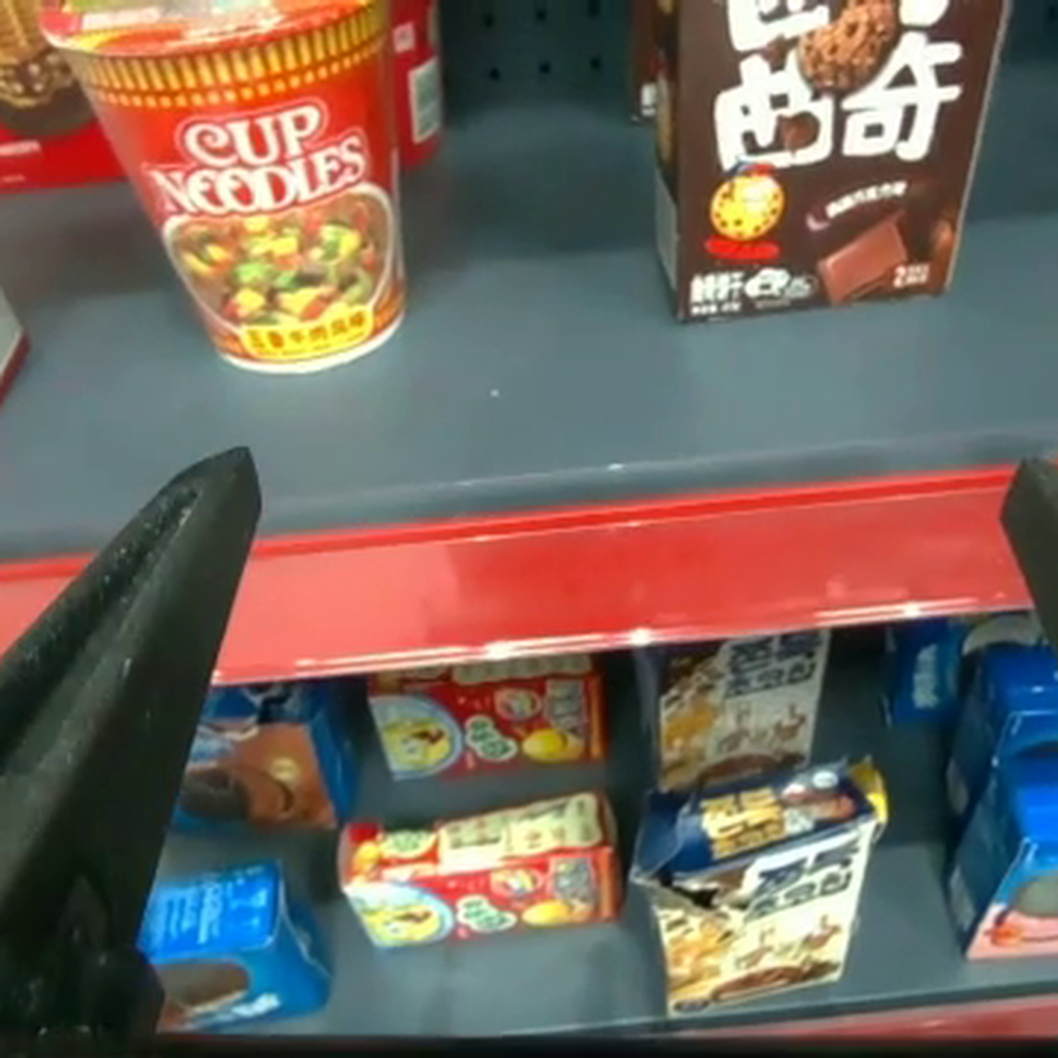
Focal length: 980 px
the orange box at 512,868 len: 16 cm
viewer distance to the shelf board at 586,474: 26 cm
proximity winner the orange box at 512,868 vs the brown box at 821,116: the brown box
